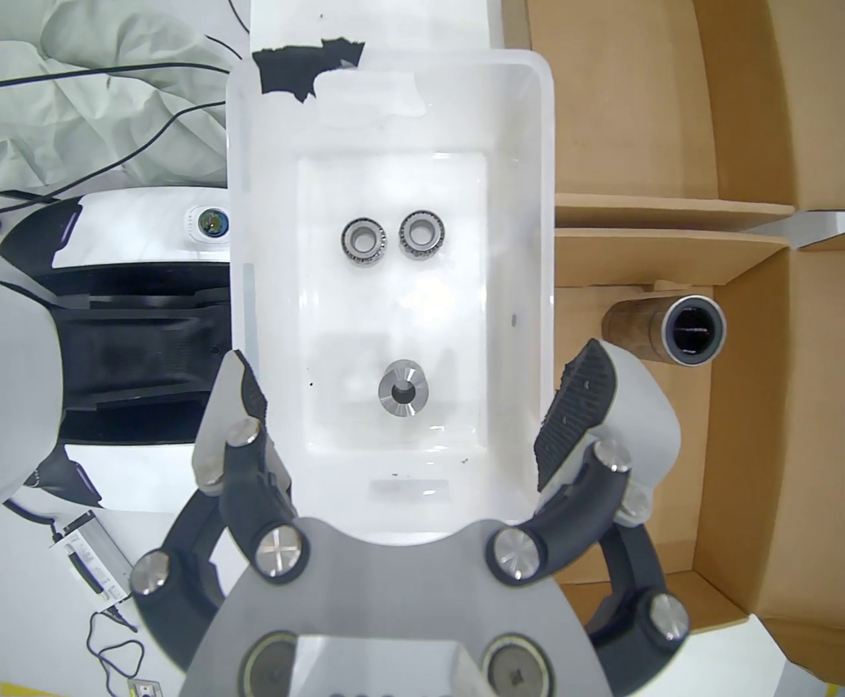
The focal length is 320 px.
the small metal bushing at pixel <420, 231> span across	0.037 m
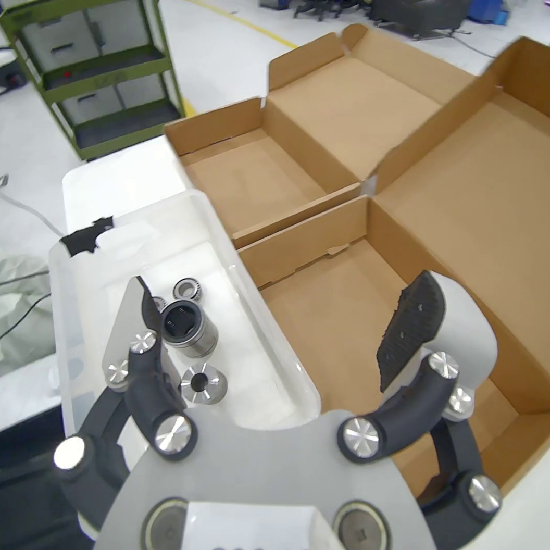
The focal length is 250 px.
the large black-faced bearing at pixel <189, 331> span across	0.045 m
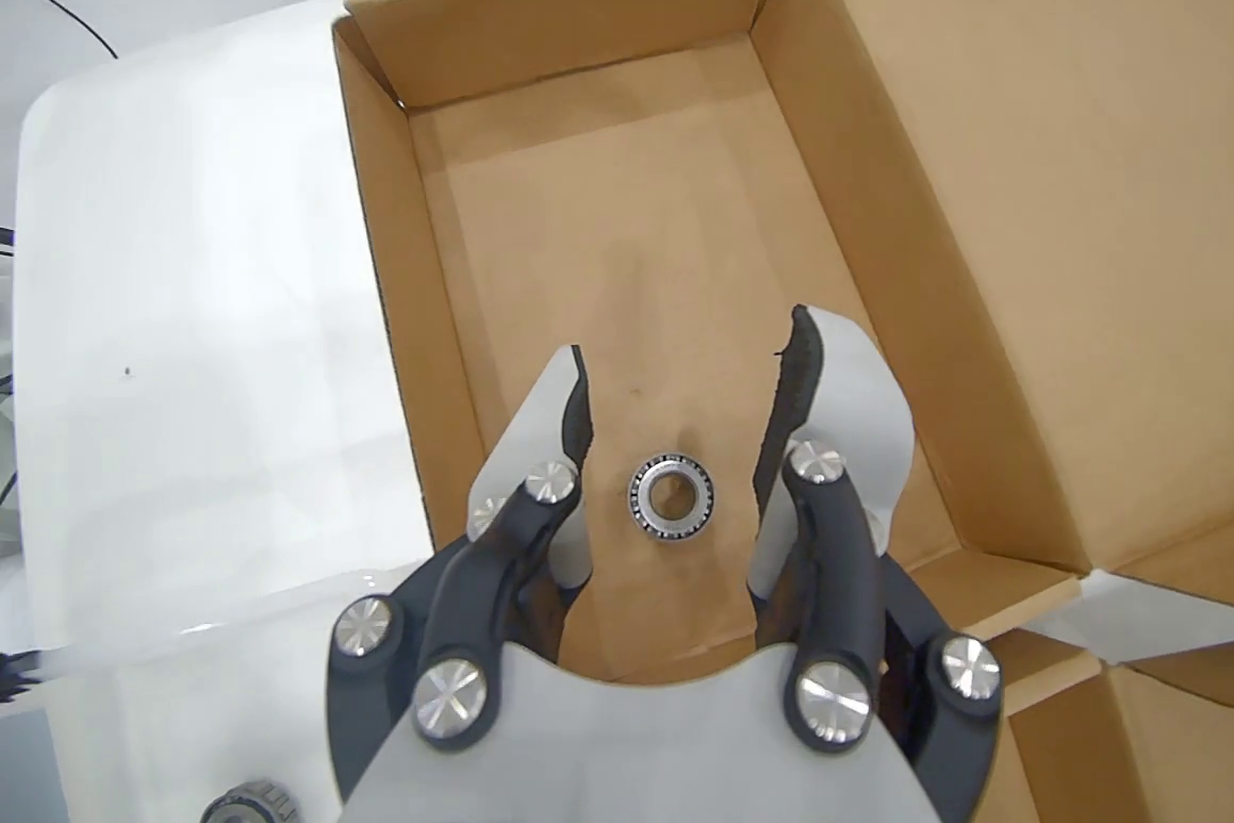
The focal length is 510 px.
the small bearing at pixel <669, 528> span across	0.036 m
